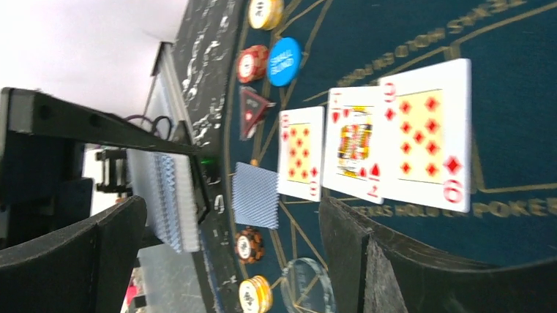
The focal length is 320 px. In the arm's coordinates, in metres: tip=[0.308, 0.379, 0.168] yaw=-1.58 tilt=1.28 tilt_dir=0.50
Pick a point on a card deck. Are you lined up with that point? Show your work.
Card deck: pixel (353, 143)
Going straight down, the gripper lands at: (402, 200)
Offset right in the image ≈ -0.038 m
Offset up in the image ≈ 0.047 m
Image right, in the arm's axes = (cos(yaw), sin(yaw)) = (cos(-1.58), sin(-1.58)) = (-0.009, -1.000)
Image up, in the arm's axes = (-sin(yaw), cos(yaw)) = (1.000, -0.009)
Move = offset right * image right + offset up * image up = -0.038 * (-0.009, -1.000) + 0.047 * (1.000, -0.009) = (0.047, 0.038) m
Goal = tip + move = (0.308, 0.379) + (0.047, 0.038) = (0.355, 0.417) m
Distance to move = sqrt(0.047^2 + 0.038^2) = 0.060 m
Lined up (within 0.02 m)? 0.060 >= 0.02, so no
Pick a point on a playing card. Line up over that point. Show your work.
Playing card: pixel (426, 172)
Going straight down, the gripper lands at: (402, 200)
Offset right in the image ≈ 0.020 m
Offset up in the image ≈ 0.018 m
Image right, in the arm's axes = (cos(yaw), sin(yaw)) = (cos(-1.58), sin(-1.58)) = (-0.009, -1.000)
Image up, in the arm's axes = (-sin(yaw), cos(yaw)) = (1.000, -0.009)
Move = offset right * image right + offset up * image up = 0.020 * (-0.009, -1.000) + 0.018 * (1.000, -0.009) = (0.018, -0.020) m
Goal = tip + move = (0.308, 0.379) + (0.018, -0.020) = (0.326, 0.359) m
Distance to move = sqrt(0.018^2 + (-0.020)^2) = 0.027 m
Lined up to begin with (within 0.02 m)? 0.027 >= 0.02, so no
